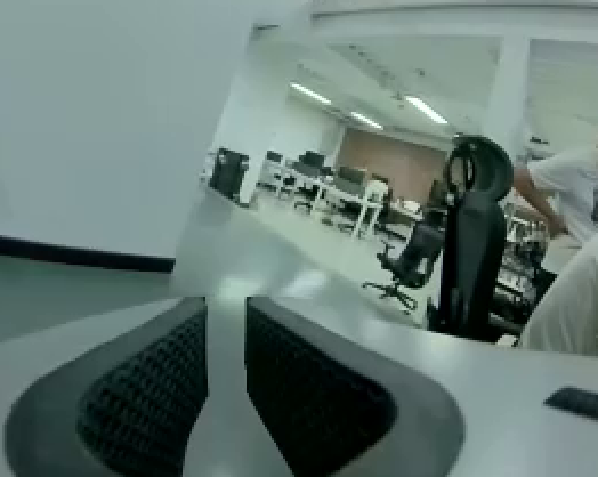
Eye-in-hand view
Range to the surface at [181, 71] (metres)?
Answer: 1.63
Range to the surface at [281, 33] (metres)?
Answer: 4.02
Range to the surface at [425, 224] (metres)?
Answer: 4.16
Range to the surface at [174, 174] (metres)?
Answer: 1.90
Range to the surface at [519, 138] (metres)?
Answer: 2.57
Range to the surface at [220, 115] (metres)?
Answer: 1.93
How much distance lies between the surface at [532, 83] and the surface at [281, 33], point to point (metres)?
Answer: 3.03
